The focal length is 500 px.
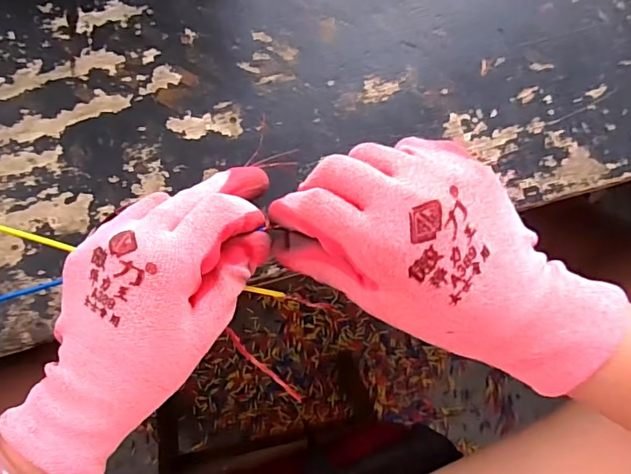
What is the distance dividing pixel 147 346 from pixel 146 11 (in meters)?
0.228

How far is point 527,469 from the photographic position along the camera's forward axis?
1.271 feet

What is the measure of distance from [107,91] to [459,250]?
0.768 ft

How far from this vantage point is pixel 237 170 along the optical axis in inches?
10.31

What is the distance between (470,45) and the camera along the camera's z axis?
0.345 metres

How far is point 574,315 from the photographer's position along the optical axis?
0.227m

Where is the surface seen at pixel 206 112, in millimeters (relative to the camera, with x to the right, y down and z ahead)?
(-71, -77, 315)

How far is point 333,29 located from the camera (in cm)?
33.5

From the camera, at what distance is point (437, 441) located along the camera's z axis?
1.634ft

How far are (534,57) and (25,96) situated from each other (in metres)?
0.320

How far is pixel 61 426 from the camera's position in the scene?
0.194 m

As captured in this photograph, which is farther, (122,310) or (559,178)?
(559,178)

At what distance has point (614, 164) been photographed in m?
0.342

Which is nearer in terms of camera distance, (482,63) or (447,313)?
(447,313)

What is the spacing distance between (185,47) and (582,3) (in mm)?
248

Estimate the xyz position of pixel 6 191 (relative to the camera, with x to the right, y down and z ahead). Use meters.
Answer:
(-0.195, -0.029, 0.290)

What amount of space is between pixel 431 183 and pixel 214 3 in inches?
7.99

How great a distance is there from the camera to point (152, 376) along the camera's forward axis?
0.681 ft

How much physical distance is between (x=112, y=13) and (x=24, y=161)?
110 mm

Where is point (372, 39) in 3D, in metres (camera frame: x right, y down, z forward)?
(0.032, -0.122, 0.337)

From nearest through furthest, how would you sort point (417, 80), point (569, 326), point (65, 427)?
1. point (65, 427)
2. point (569, 326)
3. point (417, 80)

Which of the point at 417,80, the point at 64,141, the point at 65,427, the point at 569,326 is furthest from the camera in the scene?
the point at 417,80

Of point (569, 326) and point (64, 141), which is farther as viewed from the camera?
point (64, 141)
